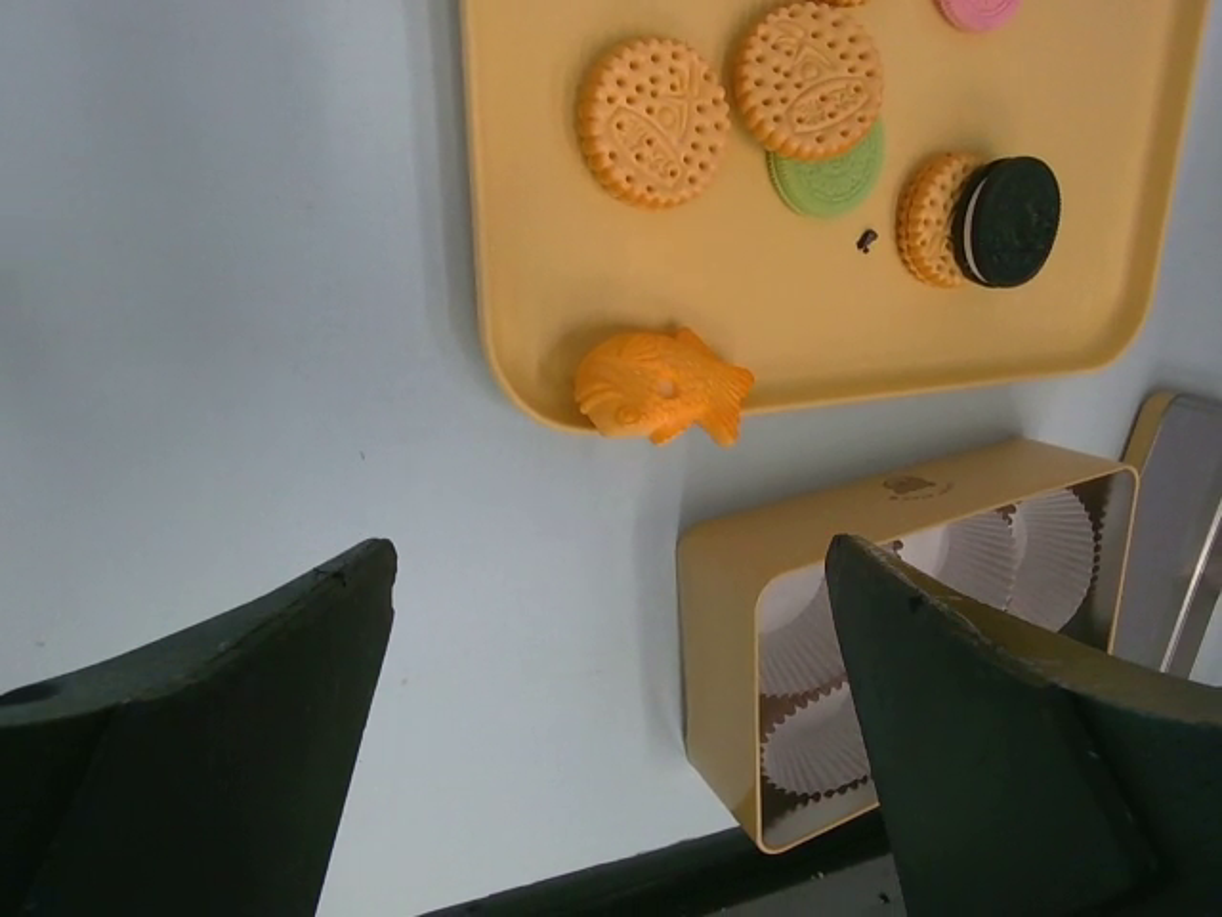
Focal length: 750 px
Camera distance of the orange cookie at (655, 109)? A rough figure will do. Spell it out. Two hundred fifteen millimetres
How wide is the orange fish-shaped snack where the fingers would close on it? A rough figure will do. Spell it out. Thirty-four millimetres
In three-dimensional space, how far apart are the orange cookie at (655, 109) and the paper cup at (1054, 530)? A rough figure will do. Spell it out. Two hundred fifty-seven millimetres
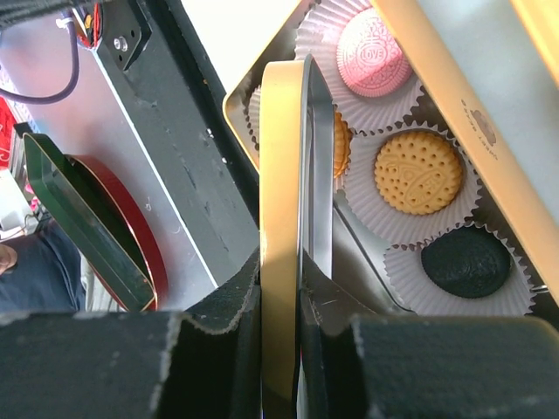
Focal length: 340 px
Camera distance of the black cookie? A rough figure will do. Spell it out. One hundred eighty-eight millimetres
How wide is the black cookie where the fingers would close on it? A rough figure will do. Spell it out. Forty-four millimetres
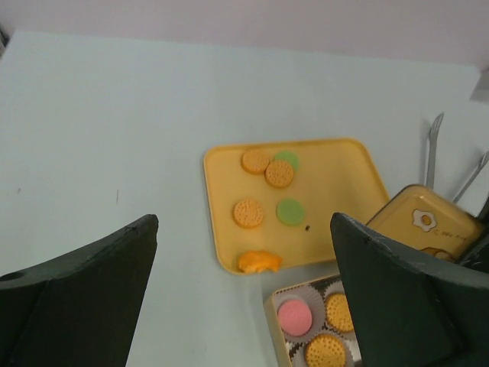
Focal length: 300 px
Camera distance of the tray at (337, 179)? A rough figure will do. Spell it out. Five hundred twenty-five millimetres
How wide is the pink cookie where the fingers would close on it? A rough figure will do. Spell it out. Forty-four millimetres
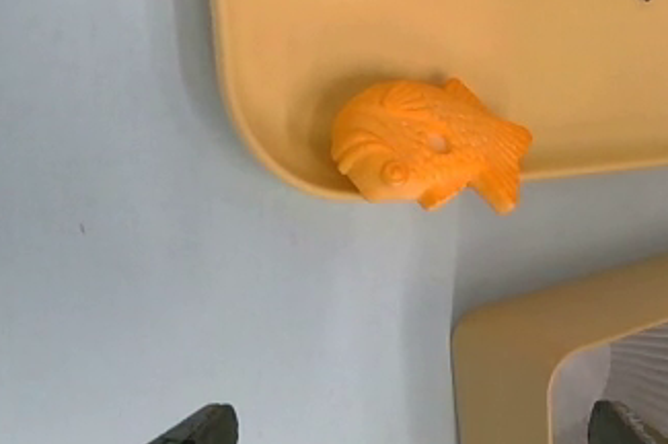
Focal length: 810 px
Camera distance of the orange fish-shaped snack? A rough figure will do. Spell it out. Two hundred seven millimetres
